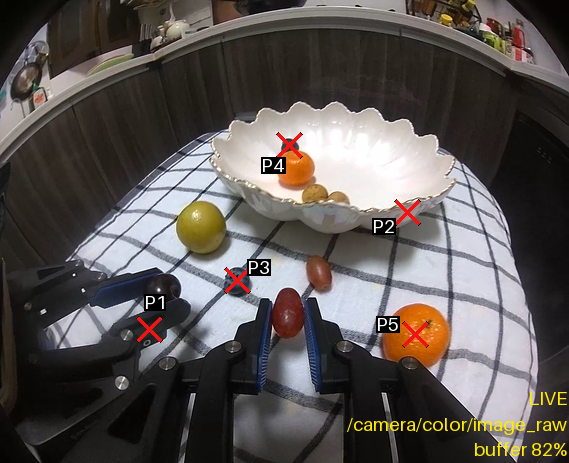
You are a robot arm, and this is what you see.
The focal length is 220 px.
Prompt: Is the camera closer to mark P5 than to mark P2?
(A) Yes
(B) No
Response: (A)

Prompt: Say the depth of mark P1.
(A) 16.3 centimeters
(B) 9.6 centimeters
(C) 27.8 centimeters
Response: (B)

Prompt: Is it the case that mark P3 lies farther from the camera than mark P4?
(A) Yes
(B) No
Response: (B)

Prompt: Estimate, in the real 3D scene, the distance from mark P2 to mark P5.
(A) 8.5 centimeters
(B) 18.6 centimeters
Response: (A)

